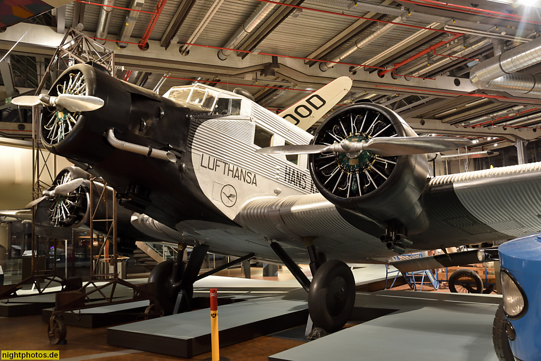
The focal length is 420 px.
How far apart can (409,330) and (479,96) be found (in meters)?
12.1

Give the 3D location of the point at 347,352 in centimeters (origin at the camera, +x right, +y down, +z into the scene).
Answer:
(73, 163, 396)

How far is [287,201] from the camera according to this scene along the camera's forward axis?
615 centimetres

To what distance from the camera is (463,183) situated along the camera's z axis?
16.1 ft

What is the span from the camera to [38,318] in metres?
8.66

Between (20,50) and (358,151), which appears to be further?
(20,50)

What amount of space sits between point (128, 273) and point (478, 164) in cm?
2132

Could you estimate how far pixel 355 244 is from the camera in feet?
22.7

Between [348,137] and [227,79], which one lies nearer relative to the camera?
[348,137]

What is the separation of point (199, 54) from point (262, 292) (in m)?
6.40

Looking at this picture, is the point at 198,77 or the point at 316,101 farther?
the point at 198,77

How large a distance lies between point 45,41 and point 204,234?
5915mm

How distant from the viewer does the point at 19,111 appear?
15617 mm

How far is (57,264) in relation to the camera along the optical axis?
16281mm

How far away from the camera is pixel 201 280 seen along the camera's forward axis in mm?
14055

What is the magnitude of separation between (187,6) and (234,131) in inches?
153

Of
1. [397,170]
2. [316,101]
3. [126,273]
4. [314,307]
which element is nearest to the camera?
[397,170]

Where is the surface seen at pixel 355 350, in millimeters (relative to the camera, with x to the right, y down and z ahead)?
(824, 1651, 4066)

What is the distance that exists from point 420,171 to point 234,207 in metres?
2.91

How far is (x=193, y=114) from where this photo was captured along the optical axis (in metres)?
6.19

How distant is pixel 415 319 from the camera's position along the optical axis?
5.51 metres

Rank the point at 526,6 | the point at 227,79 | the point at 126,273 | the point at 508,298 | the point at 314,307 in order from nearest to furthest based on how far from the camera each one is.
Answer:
the point at 508,298
the point at 314,307
the point at 526,6
the point at 227,79
the point at 126,273

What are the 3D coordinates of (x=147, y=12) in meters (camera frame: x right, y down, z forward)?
(-2.40, -3.28, 8.18)
